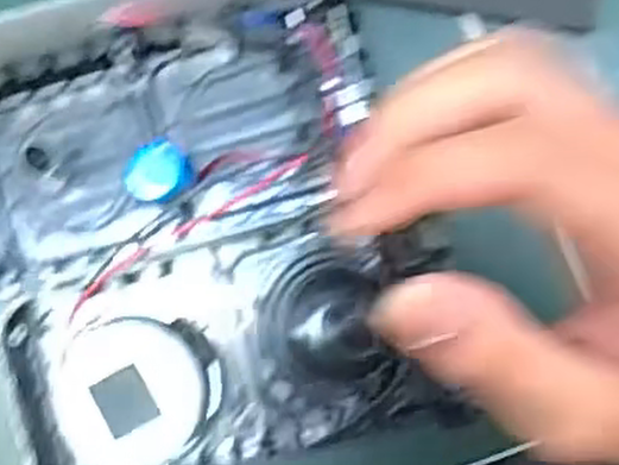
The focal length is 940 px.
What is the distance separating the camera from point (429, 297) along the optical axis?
21.8 centimetres

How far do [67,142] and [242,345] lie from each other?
113mm

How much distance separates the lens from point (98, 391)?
342mm

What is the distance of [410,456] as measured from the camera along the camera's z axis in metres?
0.39

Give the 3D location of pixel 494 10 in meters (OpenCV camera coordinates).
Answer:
(0.077, -0.094, 0.406)

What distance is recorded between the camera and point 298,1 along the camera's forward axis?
375 millimetres

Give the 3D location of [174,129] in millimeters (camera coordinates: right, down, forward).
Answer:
(-58, -44, 394)

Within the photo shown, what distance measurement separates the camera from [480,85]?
23.1 centimetres

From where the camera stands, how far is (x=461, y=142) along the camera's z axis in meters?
0.23

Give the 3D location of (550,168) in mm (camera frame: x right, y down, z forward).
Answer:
(54, -15, 220)

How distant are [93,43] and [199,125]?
0.06 meters

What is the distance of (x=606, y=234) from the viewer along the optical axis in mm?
213

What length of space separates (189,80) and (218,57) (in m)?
0.01

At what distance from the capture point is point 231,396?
388mm

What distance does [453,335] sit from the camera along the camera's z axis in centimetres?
21.9

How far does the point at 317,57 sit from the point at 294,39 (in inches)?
0.48

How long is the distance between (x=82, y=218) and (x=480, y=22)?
7.37 inches
